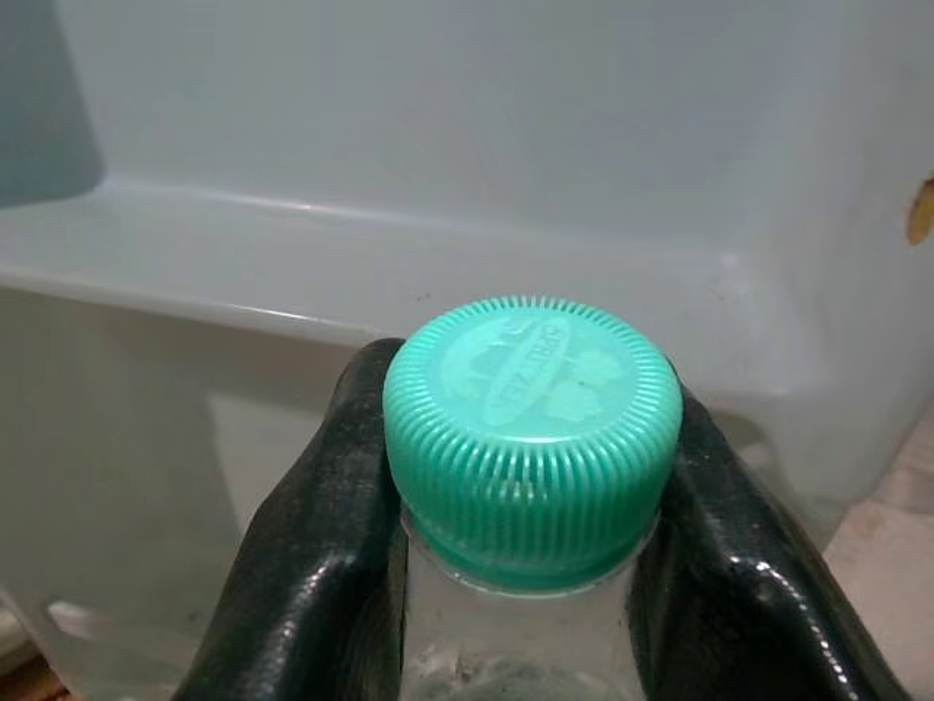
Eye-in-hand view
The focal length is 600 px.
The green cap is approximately 31 mm in width.
